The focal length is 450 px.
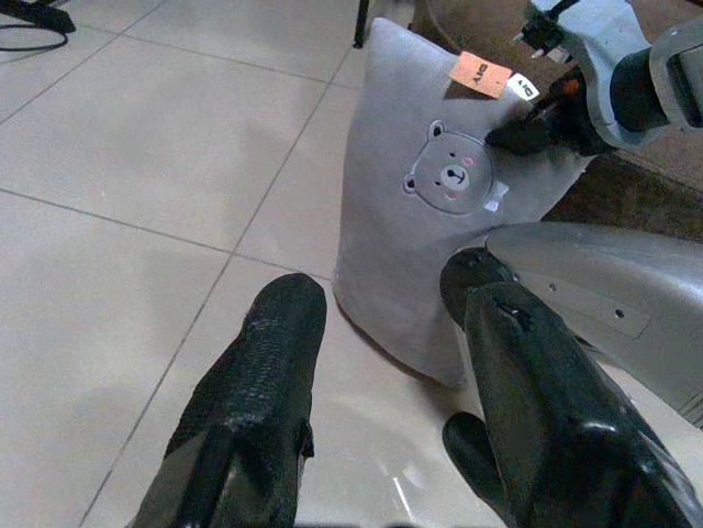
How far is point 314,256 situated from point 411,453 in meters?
0.339

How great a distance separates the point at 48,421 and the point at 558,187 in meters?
0.646

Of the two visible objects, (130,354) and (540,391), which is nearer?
(540,391)

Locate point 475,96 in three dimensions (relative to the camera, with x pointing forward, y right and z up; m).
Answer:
(0.393, 0.103, 0.146)

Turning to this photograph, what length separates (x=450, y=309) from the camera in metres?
0.426

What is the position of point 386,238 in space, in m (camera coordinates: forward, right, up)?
(0.482, 0.031, 0.027)

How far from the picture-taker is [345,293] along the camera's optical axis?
62.2 centimetres

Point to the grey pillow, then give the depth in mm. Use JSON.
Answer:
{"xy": [441, 208], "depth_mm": 427}

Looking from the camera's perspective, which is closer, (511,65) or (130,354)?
(511,65)

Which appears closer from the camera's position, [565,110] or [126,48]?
[565,110]

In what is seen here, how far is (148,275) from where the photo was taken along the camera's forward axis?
70.0 centimetres

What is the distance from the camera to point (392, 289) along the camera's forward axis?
530 mm

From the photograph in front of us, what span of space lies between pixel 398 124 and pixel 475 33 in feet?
0.529

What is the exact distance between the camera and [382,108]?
441 mm

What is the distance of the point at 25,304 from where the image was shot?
649mm

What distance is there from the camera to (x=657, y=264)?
267 mm

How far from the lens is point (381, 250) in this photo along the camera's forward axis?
496 millimetres

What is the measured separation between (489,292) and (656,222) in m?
0.459
